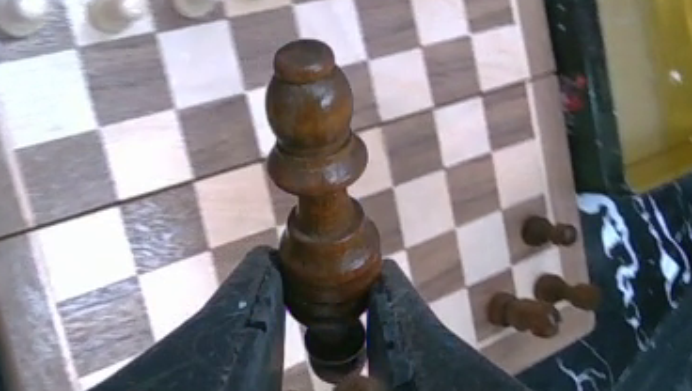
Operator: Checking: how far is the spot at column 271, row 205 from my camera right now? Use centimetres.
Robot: Roughly 33.5cm
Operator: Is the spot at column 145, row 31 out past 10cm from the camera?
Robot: Yes
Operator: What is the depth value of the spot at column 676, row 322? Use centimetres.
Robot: Roughly 52.8cm
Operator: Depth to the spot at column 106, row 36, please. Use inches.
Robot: Roughly 11.6in
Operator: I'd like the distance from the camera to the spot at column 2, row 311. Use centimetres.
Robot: Roughly 28.1cm
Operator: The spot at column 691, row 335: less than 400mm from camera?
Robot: No
